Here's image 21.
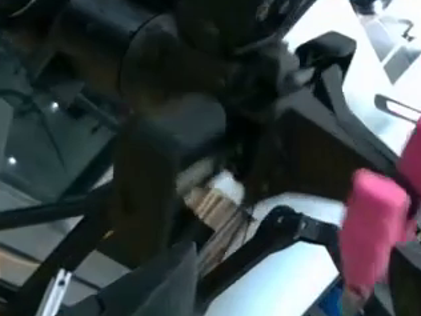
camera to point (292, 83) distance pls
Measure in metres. 0.222 metres.
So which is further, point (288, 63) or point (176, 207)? Point (288, 63).
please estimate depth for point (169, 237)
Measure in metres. 0.167 metres.
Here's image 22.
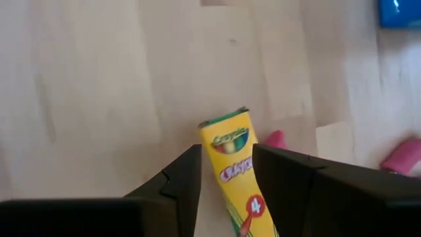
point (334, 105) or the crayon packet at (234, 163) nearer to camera The crayon packet at (234, 163).
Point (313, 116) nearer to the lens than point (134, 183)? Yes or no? No.
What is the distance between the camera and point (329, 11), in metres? 0.202 metres.
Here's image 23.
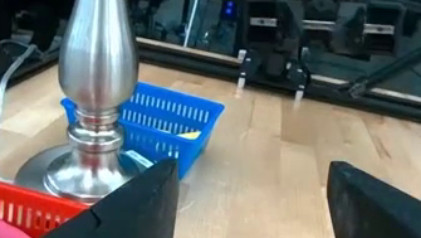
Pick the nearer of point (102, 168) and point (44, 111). Point (102, 168).
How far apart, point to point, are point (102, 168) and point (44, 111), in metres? 0.232 metres.
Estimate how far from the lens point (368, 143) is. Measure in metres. 0.609 metres.
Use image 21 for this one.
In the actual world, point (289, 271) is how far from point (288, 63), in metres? 3.522 metres.
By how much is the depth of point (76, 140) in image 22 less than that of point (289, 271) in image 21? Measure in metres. 3.399 metres.
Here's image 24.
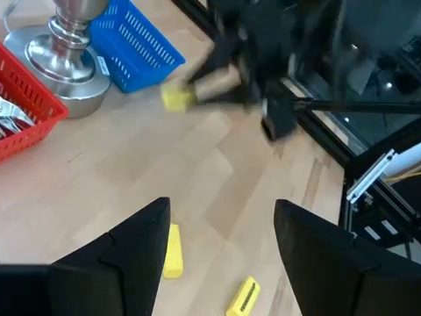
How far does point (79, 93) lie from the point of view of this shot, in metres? 0.330 metres.
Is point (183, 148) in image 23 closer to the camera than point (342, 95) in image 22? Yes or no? No.
